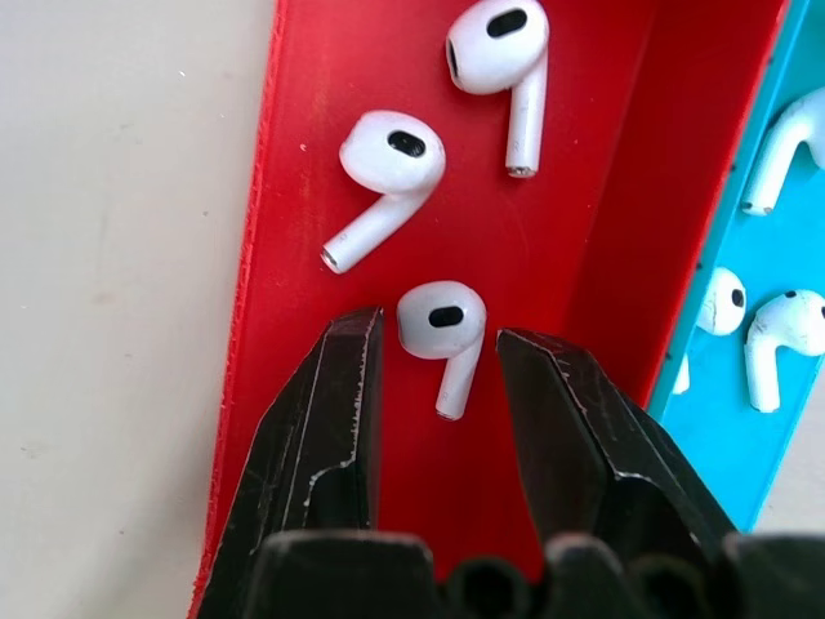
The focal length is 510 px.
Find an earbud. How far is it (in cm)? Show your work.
Position in the image: (442, 315)
Endpoints: (407, 350), (480, 350)
Size in the image = 480 - 407 = 73 px
Physical size ≈ 1.5 cm
Depth = focal length * physical size / size in the image = 510 * 1.5 / 73 = 10.5 cm
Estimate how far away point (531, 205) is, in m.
0.104
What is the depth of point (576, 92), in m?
0.099
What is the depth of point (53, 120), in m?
0.089
